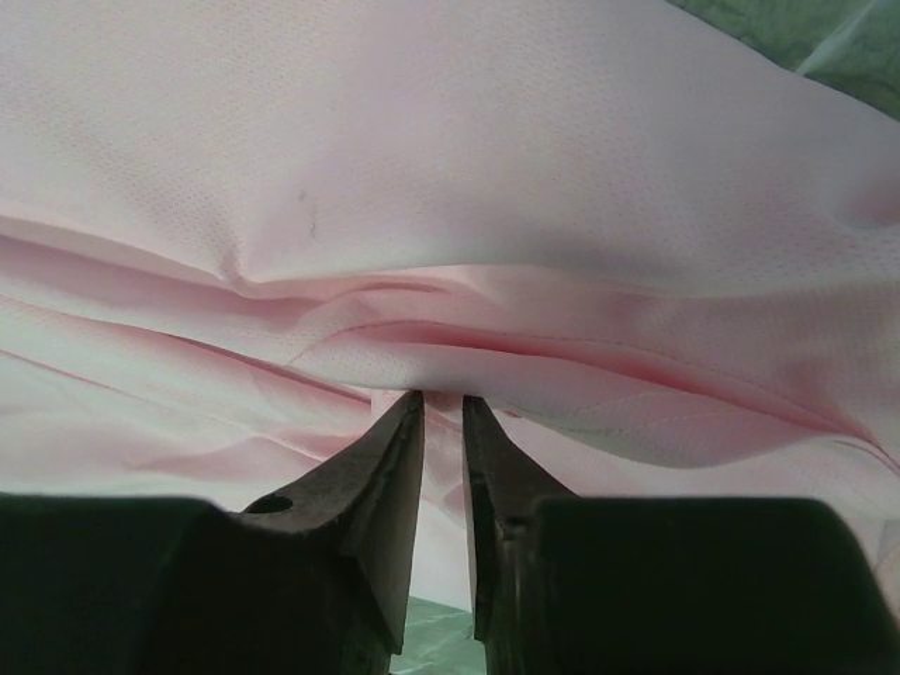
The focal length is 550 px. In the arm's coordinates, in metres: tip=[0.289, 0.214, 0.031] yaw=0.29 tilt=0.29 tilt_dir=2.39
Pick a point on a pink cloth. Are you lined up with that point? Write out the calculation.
Pink cloth: pixel (286, 214)
Where the gripper would land: (441, 403)
Error right in the image: about -0.039 m
Error up in the image: about 0.049 m
Image right, in the arm's axes = (cos(yaw), sin(yaw)) = (cos(0.29), sin(0.29)) = (0.958, 0.286)
Image up, in the arm's axes = (-sin(yaw), cos(yaw)) = (-0.286, 0.958)
Move = error right * image right + error up * image up = -0.039 * (0.958, 0.286) + 0.049 * (-0.286, 0.958) = (-0.051, 0.036) m
Target = tip + move = (0.289, 0.214) + (-0.051, 0.036) = (0.238, 0.250) m
Length of the move = sqrt((-0.051)^2 + 0.036^2) = 0.062 m
Lined up (within 0.02 m)? 0.062 >= 0.02, so no
